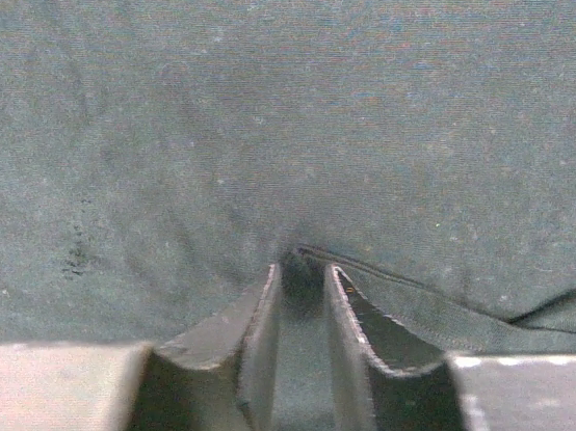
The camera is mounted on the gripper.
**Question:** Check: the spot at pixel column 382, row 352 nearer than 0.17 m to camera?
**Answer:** yep

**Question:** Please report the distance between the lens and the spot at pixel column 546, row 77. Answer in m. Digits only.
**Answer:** 0.133

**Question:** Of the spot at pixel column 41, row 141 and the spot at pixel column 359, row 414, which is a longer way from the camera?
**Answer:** spot at pixel column 41, row 141

